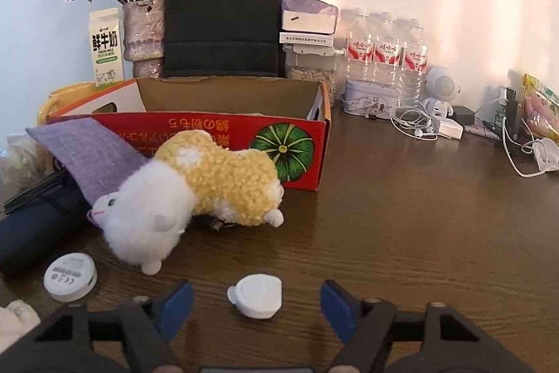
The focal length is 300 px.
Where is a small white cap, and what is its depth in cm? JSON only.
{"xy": [258, 295], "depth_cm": 17.0}
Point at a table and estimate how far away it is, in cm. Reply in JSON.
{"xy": [397, 214], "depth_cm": 26.5}
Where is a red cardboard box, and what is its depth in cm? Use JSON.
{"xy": [229, 132], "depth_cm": 26.8}
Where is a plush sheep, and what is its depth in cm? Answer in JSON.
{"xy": [191, 193], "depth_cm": 20.2}
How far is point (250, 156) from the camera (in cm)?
22.0
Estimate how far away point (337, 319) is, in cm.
10.7
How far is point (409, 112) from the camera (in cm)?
55.0
